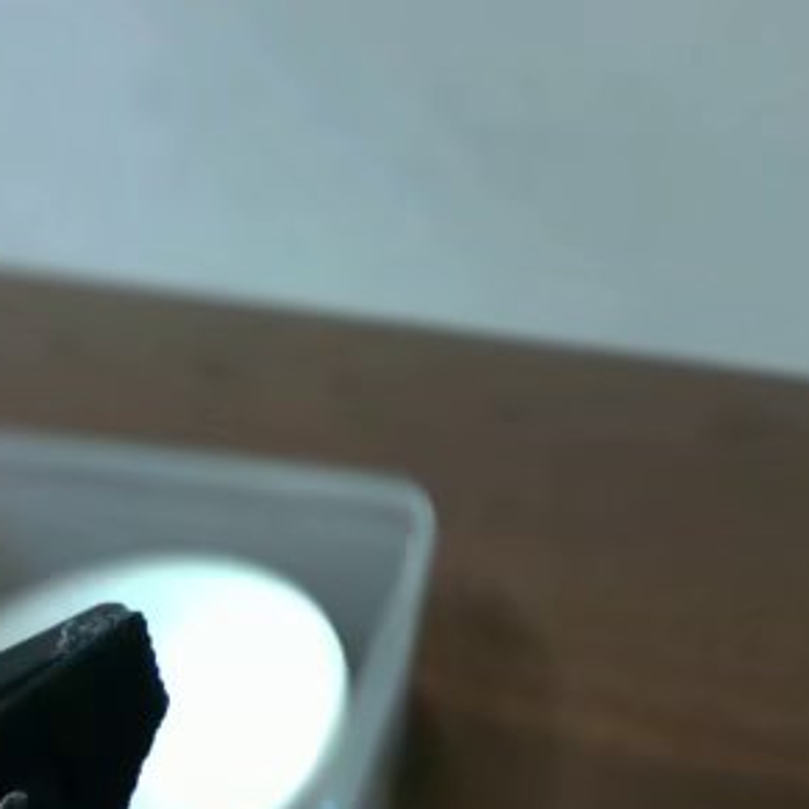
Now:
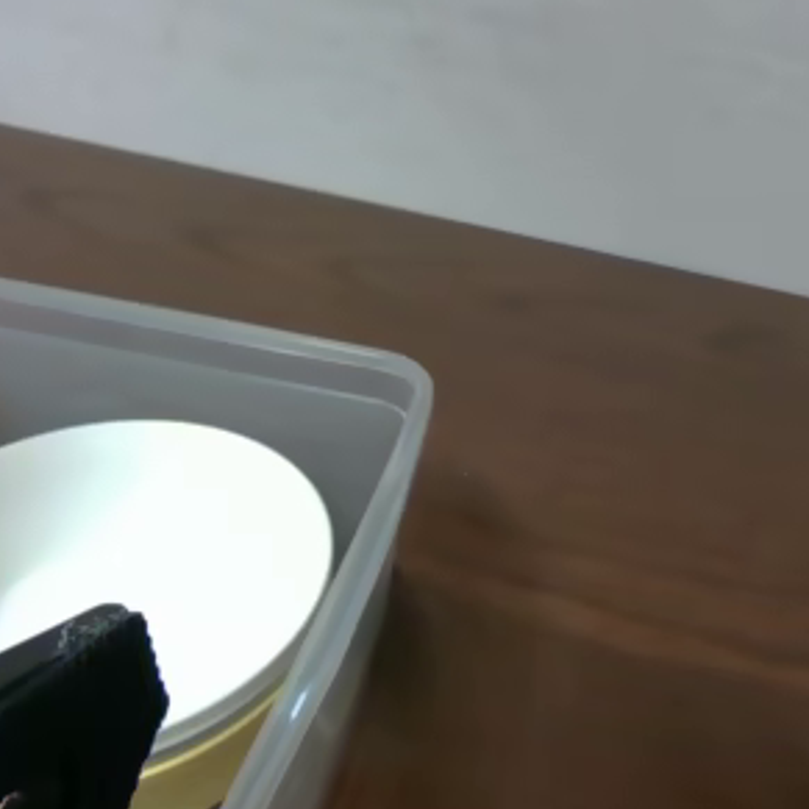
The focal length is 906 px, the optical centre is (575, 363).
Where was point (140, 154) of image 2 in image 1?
[147, 289]
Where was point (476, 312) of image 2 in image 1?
[479, 420]
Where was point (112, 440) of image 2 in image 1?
[129, 584]
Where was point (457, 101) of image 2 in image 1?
[447, 217]
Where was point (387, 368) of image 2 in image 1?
[389, 499]
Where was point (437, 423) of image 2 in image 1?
[442, 544]
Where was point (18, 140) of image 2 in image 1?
[30, 285]
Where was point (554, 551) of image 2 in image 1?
[567, 657]
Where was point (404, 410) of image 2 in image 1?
[408, 535]
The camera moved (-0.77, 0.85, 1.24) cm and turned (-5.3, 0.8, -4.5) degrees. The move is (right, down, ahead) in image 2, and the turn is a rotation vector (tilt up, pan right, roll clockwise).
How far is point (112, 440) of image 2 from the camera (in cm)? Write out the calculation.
In image 1: (129, 584)
Lens distortion: small
Without the rotation = (129, 584) rotated by (5.3, -0.8, 4.5) degrees = (108, 463)
Parallax in y = 463 - 440 = 23 px
Pixels from centre = 463 - 363 = 100 px
Depth = (focal length * move down - pixels from centre * move ahead) / parallax = (906 * 0.85 - 100 * 1.24) / 23 = (770.1 - 124) / 23 = 646.1 / 23 = 28.1 cm
